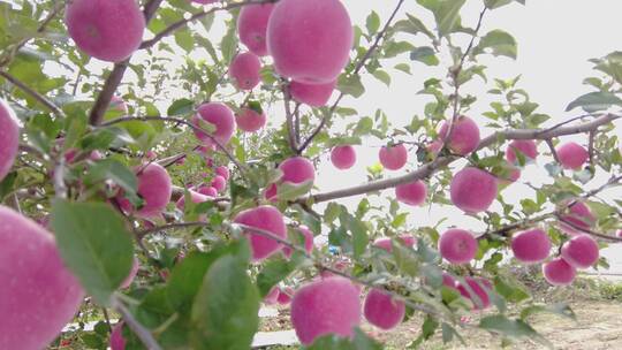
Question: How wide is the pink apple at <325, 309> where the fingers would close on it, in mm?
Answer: about 86 mm

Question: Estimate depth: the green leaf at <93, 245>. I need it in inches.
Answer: about 19.6 in

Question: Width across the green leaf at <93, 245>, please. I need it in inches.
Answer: about 1.9 in

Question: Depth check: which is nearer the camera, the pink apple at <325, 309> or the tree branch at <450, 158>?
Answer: the pink apple

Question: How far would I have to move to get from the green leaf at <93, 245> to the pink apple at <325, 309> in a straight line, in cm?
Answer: about 38.6 cm

